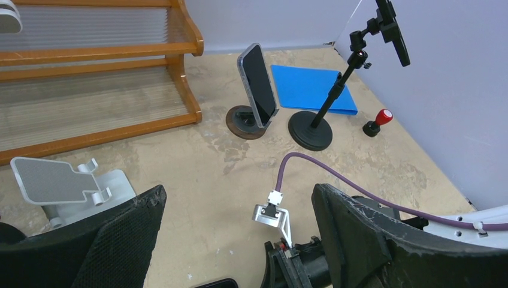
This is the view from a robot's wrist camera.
Give me the fingertip distance to the phone stand near (60, 179). Use centimetres. Answer in a sentence. The Euclidean distance from the gripper fingertips to the phone stand near (60, 179) is 28.2 centimeters.
